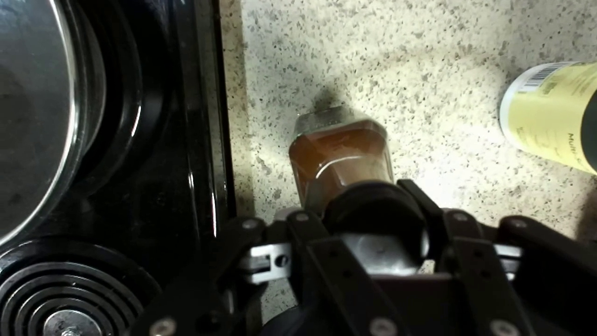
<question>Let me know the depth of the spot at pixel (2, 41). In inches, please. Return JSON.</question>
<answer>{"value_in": 7.6}</answer>
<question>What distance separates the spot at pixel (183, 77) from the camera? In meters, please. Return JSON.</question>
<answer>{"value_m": 0.264}</answer>
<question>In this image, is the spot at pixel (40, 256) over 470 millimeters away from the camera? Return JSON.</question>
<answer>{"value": false}</answer>
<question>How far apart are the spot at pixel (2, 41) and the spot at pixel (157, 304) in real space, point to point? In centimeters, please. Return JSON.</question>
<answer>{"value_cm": 20.1}</answer>
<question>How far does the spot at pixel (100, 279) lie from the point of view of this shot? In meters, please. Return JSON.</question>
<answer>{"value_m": 0.301}</answer>
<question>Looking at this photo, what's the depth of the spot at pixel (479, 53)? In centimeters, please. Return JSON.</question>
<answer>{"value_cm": 31.5}</answer>
